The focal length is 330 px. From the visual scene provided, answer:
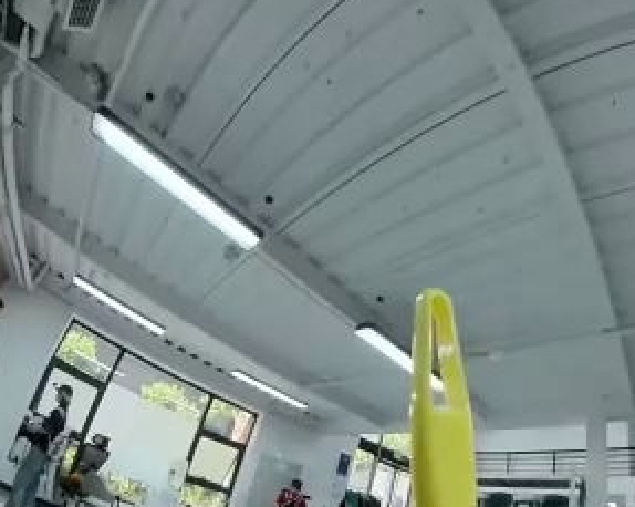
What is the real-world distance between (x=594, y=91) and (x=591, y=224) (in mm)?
779

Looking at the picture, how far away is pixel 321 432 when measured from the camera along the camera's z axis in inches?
231.30

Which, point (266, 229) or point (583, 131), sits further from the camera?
point (266, 229)

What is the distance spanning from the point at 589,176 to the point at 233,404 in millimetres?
6040

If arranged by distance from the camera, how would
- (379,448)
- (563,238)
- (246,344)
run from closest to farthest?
(563,238) → (246,344) → (379,448)

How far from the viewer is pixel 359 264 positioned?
8.603 feet

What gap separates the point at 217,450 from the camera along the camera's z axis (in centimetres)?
527.4

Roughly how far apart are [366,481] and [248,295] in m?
4.480

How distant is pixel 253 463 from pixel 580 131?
6153 mm

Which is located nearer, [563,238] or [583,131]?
[583,131]

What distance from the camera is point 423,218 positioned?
210.4 cm

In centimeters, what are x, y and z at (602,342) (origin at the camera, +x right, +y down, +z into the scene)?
(218.6, 55.5, 190.9)

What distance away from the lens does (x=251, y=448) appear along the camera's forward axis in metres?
5.379

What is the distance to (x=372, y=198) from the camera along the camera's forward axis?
2.159 meters

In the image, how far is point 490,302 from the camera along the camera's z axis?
2344 millimetres

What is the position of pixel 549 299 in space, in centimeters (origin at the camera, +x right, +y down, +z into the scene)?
(166.7, 24.7, 205.4)

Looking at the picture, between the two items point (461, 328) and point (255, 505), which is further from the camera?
point (255, 505)

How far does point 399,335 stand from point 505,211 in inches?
68.19

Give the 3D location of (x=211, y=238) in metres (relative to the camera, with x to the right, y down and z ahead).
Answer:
(-0.885, -0.148, 3.040)

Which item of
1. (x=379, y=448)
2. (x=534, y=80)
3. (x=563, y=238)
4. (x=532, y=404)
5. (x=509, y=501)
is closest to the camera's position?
(x=534, y=80)

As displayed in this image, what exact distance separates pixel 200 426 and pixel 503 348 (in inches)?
196.00

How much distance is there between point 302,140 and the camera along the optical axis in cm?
208.4

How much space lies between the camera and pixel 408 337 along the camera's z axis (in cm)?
309.0
